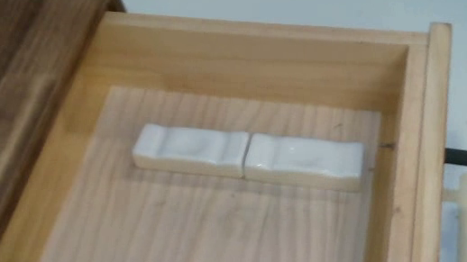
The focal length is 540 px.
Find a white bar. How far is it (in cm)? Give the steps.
Pixel: (318, 163)
Edge pixels: (246, 156), (362, 167)
Span in the image = sqrt((362 - 246)**2 + (167 - 156)**2) = 117 px
Real span ~ 10.3 cm
Distance = focal length * real span / span in the image = 540 * 10.3 / 117 = 47.5 cm
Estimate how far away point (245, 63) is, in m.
0.503
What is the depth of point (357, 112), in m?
0.527
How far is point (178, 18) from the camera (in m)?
0.487
